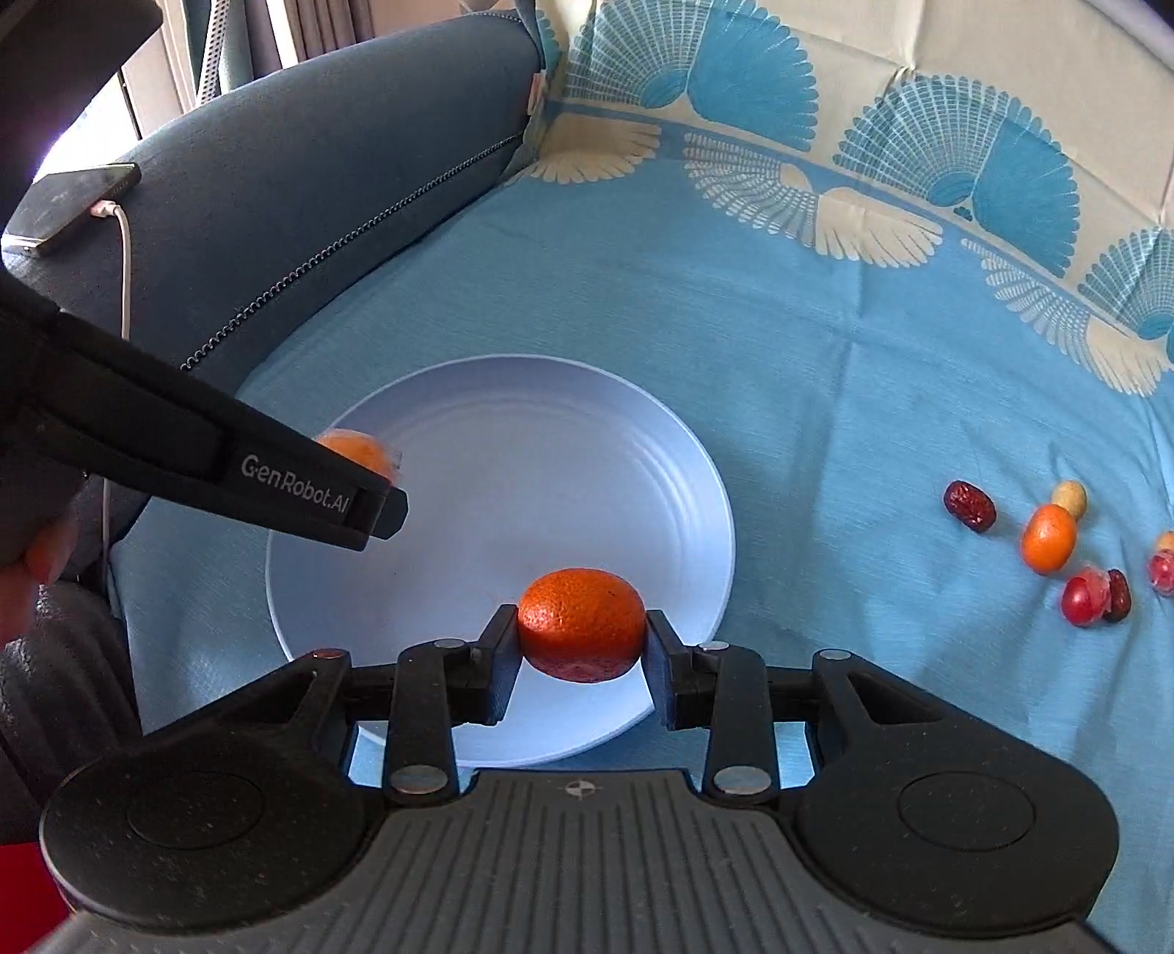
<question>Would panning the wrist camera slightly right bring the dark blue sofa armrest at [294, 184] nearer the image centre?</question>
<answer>No</answer>
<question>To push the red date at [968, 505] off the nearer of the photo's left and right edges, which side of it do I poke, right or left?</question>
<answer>Left</answer>
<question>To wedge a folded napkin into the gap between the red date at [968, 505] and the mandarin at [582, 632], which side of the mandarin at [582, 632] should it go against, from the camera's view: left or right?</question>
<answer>Right</answer>
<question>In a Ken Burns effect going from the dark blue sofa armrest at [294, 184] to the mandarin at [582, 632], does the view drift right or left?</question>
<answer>Right</answer>
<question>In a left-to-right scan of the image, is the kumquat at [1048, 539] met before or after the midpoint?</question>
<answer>After</answer>
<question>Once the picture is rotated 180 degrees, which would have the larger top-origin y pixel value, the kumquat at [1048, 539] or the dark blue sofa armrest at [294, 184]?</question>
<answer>The dark blue sofa armrest</answer>
